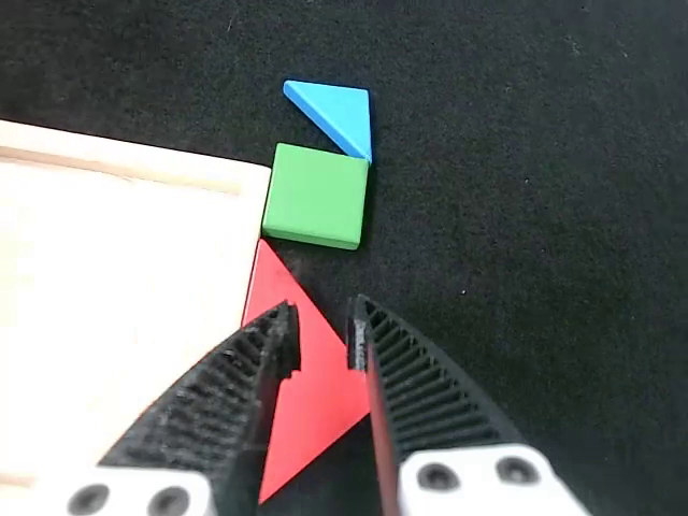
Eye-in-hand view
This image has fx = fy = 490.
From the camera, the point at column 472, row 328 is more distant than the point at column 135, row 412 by 2.5 centimetres.
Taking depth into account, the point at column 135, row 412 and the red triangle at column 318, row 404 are 5.6 centimetres apart.
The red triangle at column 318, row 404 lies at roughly 15.8 centimetres from the camera.
